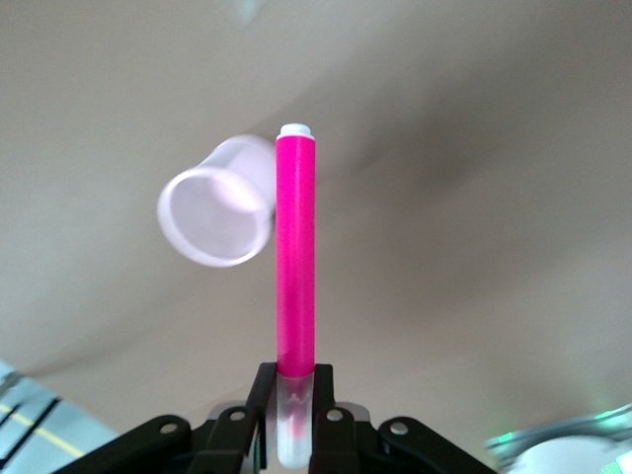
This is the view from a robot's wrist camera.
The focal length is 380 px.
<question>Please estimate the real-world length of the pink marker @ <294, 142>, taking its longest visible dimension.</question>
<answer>0.095m.</answer>
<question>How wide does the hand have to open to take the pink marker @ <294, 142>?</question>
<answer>0.014m.</answer>
